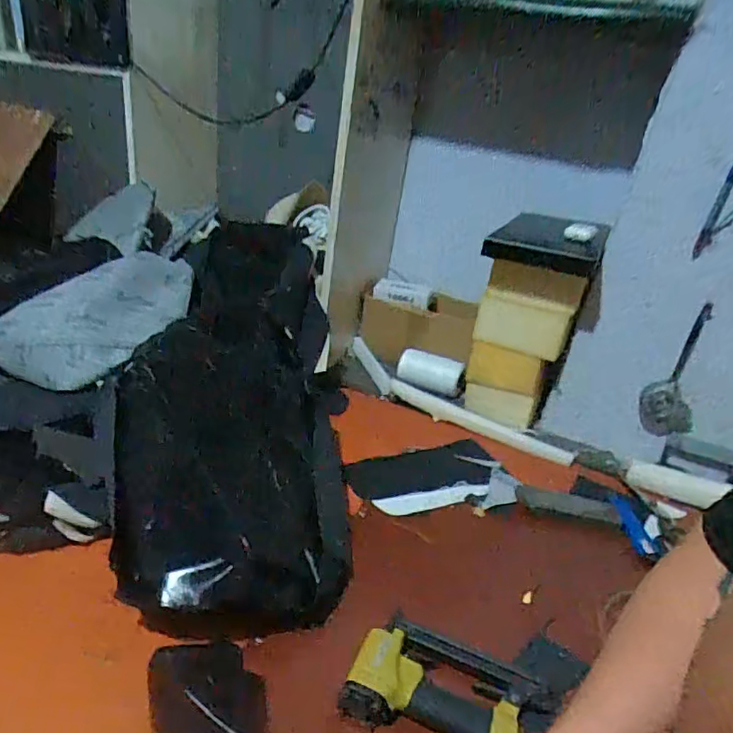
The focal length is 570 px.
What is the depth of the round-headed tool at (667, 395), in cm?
92.2
